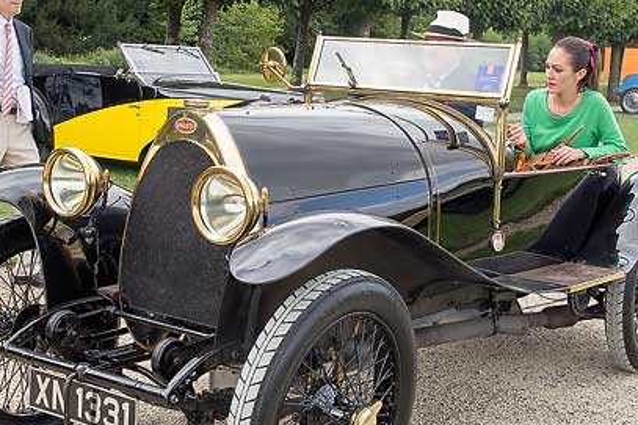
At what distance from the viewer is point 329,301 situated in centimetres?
283

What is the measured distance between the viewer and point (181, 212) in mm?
3260

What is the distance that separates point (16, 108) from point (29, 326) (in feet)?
8.04

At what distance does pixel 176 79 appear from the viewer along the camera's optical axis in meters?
10.1

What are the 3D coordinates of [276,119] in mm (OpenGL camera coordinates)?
(-146, 317, -3478)

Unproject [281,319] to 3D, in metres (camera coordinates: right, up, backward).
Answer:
(-0.10, -0.29, -2.79)

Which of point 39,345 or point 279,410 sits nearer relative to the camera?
point 279,410

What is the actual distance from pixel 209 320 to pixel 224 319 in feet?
0.82

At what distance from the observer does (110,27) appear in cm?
3070

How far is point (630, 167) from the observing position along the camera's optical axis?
13003 millimetres

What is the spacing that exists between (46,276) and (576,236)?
2390 millimetres

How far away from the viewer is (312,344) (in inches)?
110

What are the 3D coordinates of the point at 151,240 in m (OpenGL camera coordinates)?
(-0.55, -0.09, -3.32)

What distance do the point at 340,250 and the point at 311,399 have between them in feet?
1.53

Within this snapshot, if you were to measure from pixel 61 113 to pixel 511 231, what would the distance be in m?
6.76

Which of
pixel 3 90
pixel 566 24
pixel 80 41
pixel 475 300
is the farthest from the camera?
pixel 80 41

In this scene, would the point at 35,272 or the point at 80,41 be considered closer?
the point at 35,272

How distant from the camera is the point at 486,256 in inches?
167

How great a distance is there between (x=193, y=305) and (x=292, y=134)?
2.18 ft

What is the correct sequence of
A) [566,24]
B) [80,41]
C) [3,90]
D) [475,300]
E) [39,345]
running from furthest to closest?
1. [80,41]
2. [566,24]
3. [3,90]
4. [475,300]
5. [39,345]

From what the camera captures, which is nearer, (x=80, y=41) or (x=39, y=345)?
(x=39, y=345)

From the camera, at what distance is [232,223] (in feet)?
9.90

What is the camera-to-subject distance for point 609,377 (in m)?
4.68
